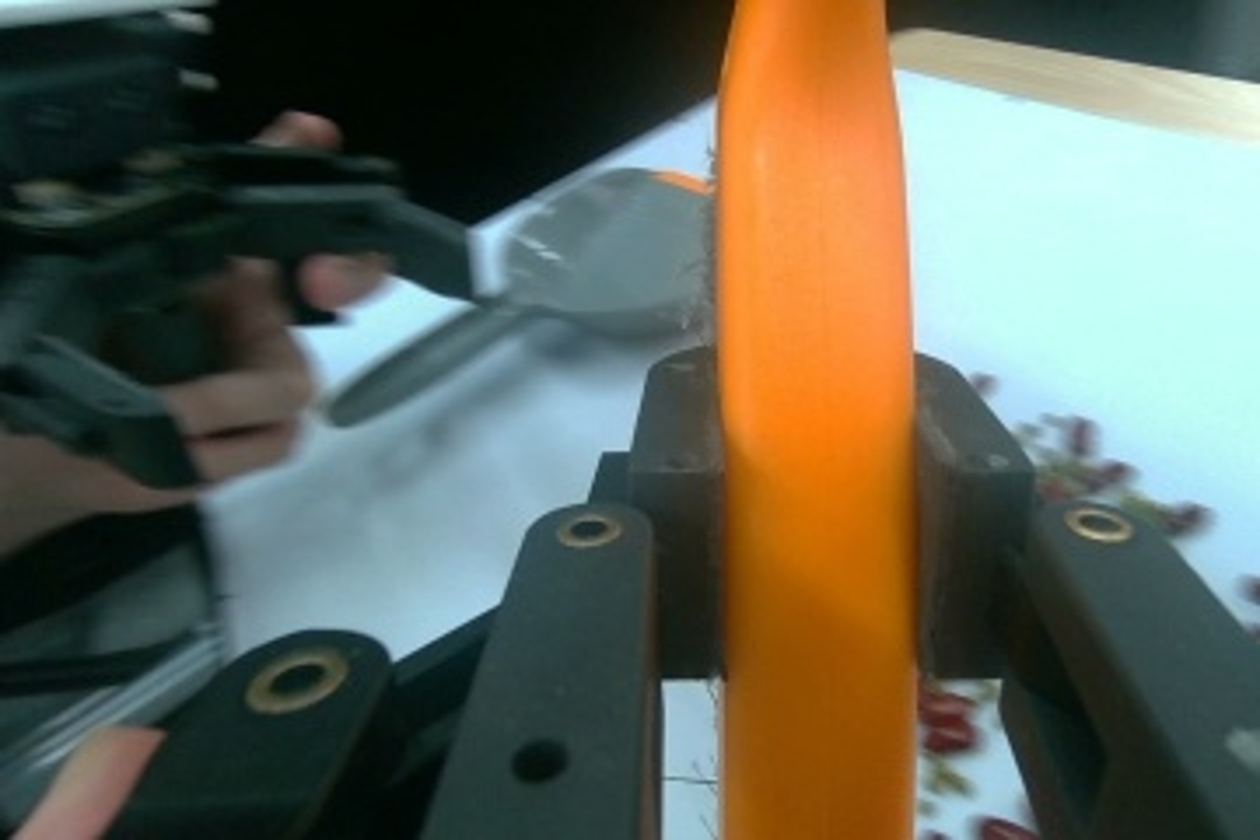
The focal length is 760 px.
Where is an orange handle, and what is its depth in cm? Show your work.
Position in the image: (810, 194)
Opposite edges: (722, 419), (911, 419)
Span in the image = 911 - 722 = 189 px
Actual span ≈ 2.0 cm
Distance = focal length × actual span / span in the image = 760 × 2.0 / 189 = 8.0 cm
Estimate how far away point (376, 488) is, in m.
0.345
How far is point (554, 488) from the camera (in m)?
0.318
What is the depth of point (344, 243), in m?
0.233
